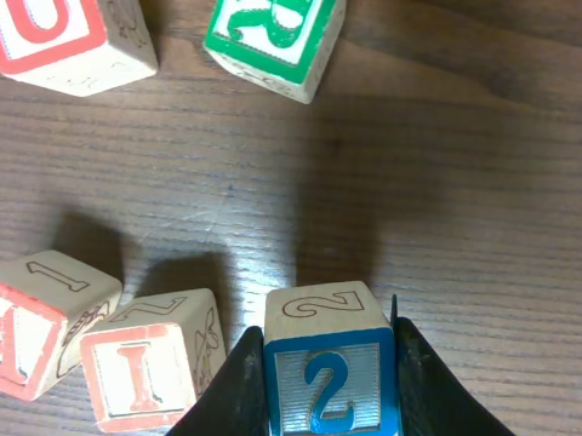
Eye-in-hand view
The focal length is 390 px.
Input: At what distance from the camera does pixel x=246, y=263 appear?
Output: Its depth is about 13.6 centimeters.
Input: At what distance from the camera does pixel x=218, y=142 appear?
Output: Its depth is about 13.2 centimeters.
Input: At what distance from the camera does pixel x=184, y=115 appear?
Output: Its depth is about 13.2 centimeters.
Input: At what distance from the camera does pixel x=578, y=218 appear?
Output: Its depth is about 12.2 centimeters.
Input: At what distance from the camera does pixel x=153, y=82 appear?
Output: Its depth is about 13.1 centimeters.
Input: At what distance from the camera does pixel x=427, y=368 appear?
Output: Its depth is about 6.8 centimeters.
